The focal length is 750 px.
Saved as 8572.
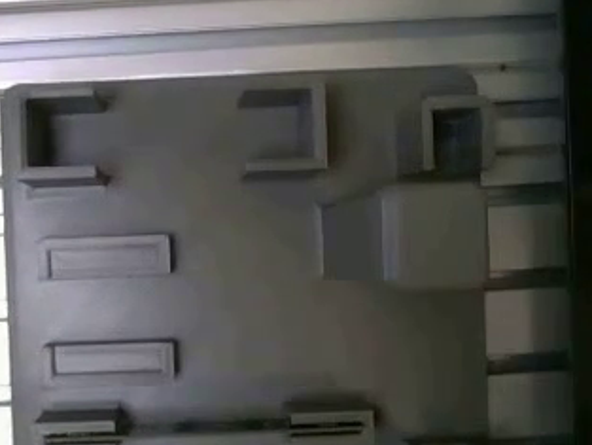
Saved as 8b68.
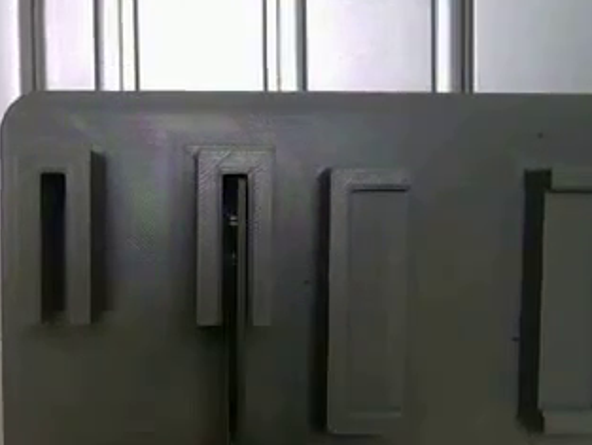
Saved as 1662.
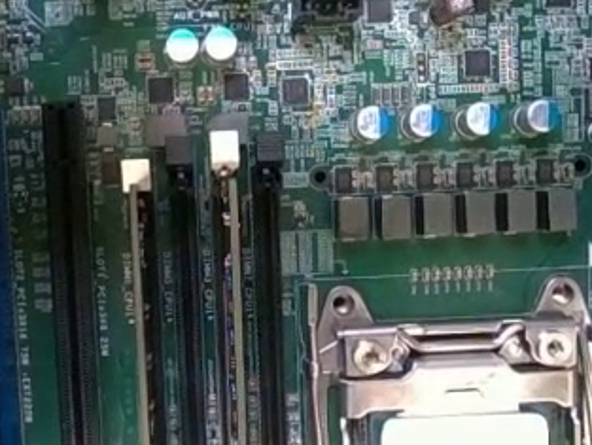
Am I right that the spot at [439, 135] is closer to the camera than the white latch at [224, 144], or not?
No
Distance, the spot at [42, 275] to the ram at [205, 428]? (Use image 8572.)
0.100 m
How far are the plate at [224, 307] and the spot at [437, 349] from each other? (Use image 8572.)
0.100 m
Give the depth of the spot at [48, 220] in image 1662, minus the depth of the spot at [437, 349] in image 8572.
-0.170 m
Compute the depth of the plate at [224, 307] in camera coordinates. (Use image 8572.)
0.333 m
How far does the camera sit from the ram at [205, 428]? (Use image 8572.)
0.330 m
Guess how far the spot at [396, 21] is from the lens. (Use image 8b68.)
0.181 m
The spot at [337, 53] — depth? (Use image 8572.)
0.354 m
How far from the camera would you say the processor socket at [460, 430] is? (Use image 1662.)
0.191 m
